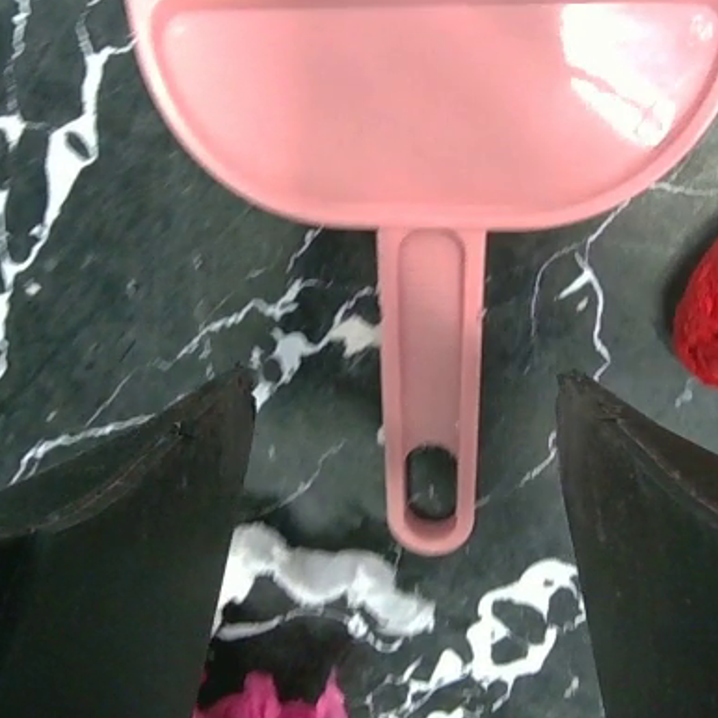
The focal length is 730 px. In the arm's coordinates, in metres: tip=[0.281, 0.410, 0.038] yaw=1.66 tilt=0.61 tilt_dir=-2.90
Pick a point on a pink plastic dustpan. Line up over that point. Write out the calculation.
Pink plastic dustpan: pixel (434, 101)
Where the gripper would land: (408, 364)
Gap right in the image ~ 0.005 m
Gap up in the image ~ 0.058 m
Image right, in the arm's axes = (cos(yaw), sin(yaw)) = (cos(1.66), sin(1.66)) = (-0.089, 0.996)
Image up, in the arm's axes = (-sin(yaw), cos(yaw)) = (-0.996, -0.089)
Move = gap right * image right + gap up * image up = 0.005 * (-0.089, 0.996) + 0.058 * (-0.996, -0.089) = (-0.058, 0.000) m
Goal = tip + move = (0.281, 0.410) + (-0.058, 0.000) = (0.223, 0.410) m
Length of the move = sqrt((-0.058)**2 + 0.000**2) = 0.058 m
Lined up before moving (within 0.02 m)? 0.058 >= 0.02, so no
